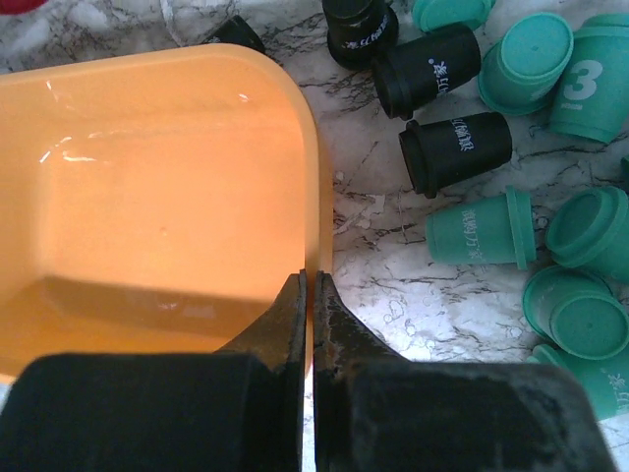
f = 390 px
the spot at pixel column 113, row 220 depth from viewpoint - 25.4 centimeters
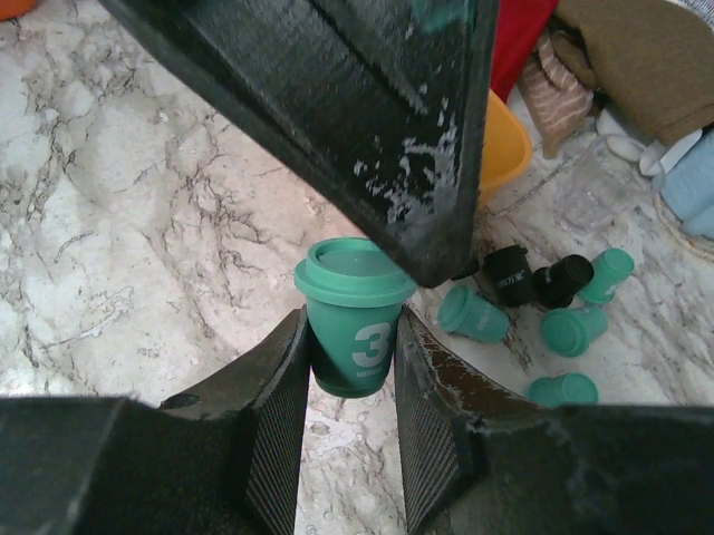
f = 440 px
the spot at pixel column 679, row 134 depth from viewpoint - 38.5 centimeters
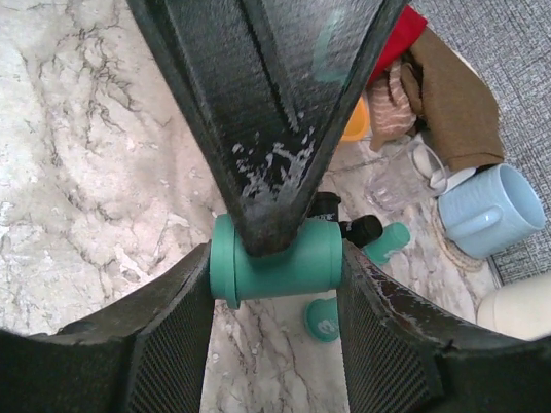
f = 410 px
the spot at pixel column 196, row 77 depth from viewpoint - 9.6 centimeters
